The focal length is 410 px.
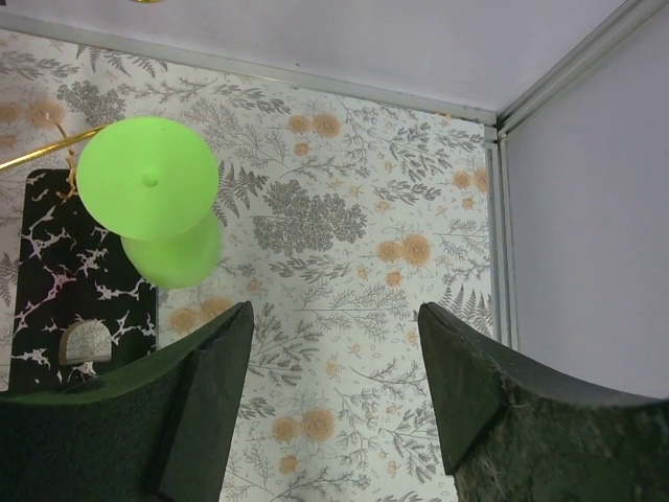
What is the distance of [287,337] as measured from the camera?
0.510 m

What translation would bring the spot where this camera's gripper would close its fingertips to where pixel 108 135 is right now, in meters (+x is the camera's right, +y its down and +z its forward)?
(-0.130, -0.087, 0.081)

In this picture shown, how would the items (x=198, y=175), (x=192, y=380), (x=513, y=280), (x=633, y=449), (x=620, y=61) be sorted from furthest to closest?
(x=513, y=280) > (x=620, y=61) > (x=198, y=175) > (x=192, y=380) > (x=633, y=449)

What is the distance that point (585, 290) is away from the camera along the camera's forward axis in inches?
20.47

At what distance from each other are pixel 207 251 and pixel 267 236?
199 mm

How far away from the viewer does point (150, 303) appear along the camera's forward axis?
466 mm

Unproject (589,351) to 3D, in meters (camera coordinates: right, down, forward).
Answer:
(0.313, 0.120, 0.506)

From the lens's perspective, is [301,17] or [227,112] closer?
[301,17]

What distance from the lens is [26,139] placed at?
19.33 inches

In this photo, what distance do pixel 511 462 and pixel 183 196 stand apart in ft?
0.709

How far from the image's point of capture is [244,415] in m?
0.477

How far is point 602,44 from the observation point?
507 millimetres

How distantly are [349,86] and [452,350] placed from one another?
1.932 ft

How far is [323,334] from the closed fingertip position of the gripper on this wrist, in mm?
381

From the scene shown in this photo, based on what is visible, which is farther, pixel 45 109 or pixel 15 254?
pixel 45 109

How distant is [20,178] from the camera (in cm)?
47.9

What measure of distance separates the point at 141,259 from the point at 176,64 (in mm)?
379

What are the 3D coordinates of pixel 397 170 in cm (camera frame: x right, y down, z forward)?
(8.8, -12.5, 60.3)

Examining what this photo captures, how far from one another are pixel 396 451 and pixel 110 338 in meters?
0.364

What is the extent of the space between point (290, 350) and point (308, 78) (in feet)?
1.294

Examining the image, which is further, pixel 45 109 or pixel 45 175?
pixel 45 109

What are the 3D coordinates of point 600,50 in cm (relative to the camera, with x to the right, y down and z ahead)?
(33.4, -26.1, 51.4)

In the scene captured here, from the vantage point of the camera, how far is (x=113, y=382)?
0.247 ft

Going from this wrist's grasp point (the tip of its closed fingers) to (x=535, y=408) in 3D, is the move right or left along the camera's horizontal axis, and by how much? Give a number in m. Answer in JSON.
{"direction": "right", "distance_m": 0.031}

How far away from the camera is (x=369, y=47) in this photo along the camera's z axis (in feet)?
1.851

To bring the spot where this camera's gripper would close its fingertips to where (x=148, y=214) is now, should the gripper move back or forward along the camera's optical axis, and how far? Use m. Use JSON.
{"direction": "forward", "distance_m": 0.080}

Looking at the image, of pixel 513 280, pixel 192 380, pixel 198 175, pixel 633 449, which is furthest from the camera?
pixel 513 280
